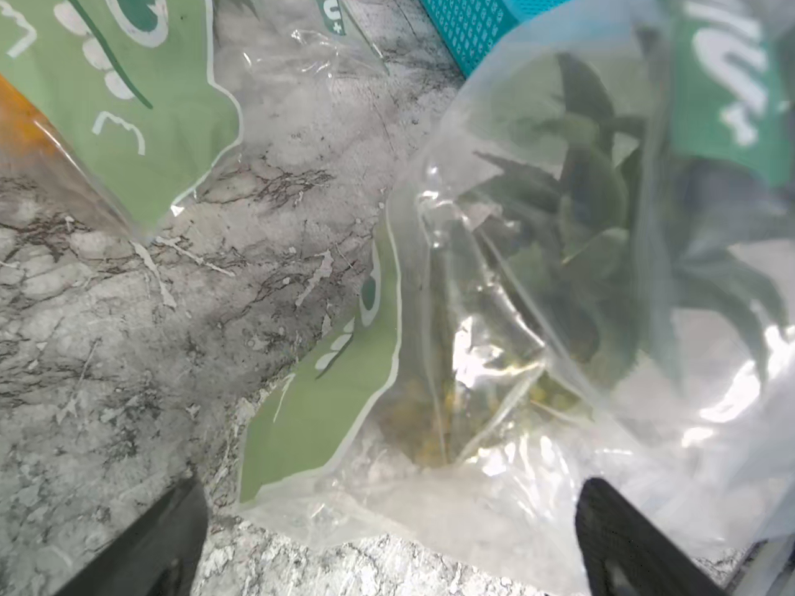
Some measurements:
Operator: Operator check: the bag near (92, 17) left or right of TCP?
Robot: left
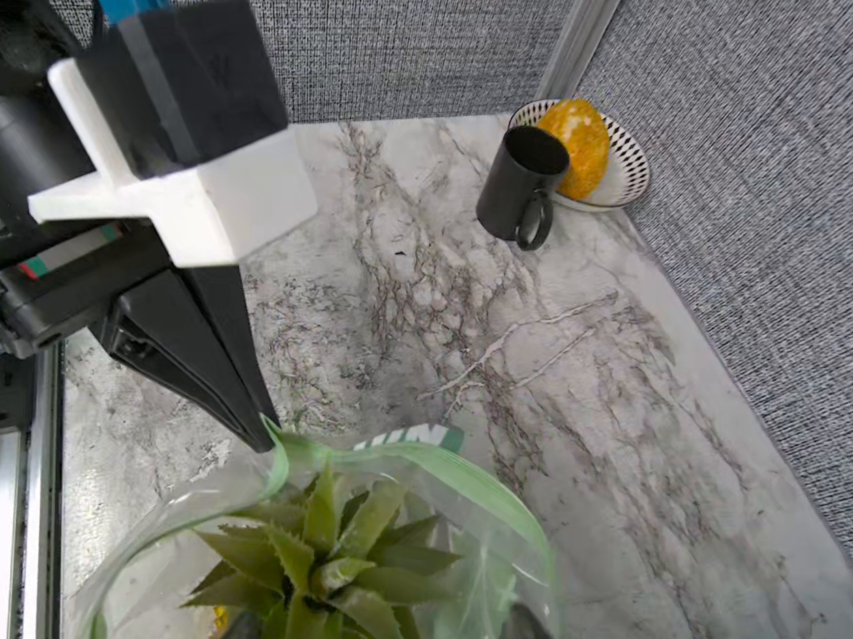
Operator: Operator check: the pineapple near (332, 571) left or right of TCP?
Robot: left
